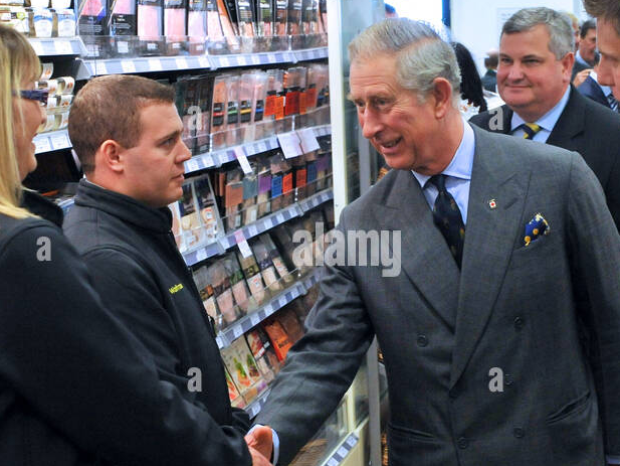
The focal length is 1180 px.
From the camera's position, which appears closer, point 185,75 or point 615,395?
point 615,395

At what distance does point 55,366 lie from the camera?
5.34 ft

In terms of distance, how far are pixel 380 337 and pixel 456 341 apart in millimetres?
194

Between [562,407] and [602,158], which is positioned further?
[602,158]

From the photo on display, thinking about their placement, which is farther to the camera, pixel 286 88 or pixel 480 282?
pixel 286 88

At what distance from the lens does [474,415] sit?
234 centimetres

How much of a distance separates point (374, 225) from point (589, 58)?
5.24m

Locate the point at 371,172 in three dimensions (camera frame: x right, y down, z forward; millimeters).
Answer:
(257, -251, 4972)

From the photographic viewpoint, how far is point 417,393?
2.39 metres

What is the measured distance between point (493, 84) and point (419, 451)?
33.4 ft

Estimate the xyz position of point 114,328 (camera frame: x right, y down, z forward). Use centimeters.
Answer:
(-28, 14, 169)

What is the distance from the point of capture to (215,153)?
382cm

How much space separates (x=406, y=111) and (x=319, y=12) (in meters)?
2.71

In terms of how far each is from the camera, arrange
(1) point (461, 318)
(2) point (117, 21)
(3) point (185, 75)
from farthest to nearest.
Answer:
(3) point (185, 75) > (2) point (117, 21) > (1) point (461, 318)

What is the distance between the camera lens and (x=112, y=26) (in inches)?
130

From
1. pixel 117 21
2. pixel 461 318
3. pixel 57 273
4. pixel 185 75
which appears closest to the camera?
pixel 57 273

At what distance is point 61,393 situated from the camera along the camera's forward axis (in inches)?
64.6

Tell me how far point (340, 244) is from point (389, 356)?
0.26 meters

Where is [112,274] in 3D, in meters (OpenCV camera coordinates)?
(-0.37, 0.08, 2.20)

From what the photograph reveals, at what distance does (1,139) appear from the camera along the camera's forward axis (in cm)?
170

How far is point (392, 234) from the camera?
95.4 inches

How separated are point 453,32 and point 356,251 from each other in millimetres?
17418

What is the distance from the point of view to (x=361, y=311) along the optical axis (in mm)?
2506
